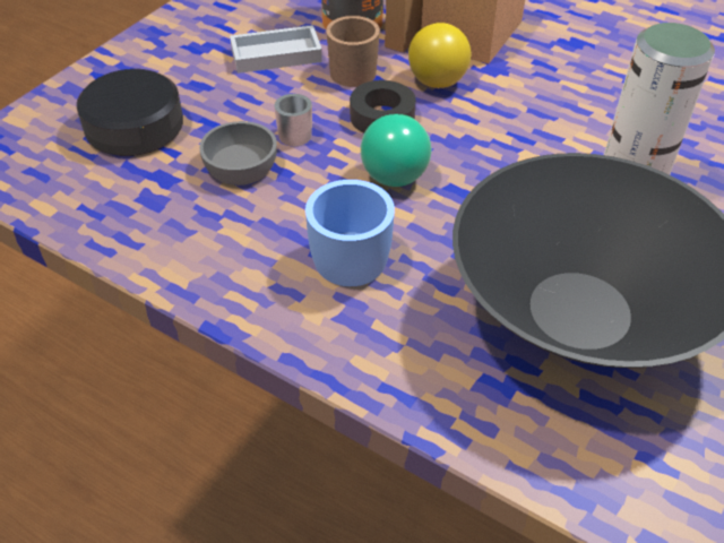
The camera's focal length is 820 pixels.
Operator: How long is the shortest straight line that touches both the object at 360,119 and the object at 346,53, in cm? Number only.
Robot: 2.0
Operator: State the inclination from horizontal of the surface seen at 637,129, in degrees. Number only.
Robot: 90
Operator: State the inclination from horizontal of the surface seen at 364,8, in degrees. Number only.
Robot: 90
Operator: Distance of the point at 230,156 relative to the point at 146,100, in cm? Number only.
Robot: 8.4
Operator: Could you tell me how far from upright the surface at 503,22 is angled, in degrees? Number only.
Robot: 0
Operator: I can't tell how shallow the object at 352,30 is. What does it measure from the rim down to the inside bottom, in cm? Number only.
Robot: 4.2
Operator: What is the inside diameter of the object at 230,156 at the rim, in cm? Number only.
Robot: 5.7
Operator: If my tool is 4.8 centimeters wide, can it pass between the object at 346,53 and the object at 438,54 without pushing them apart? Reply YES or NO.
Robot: NO
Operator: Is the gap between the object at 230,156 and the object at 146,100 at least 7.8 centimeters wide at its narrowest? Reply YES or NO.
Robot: NO
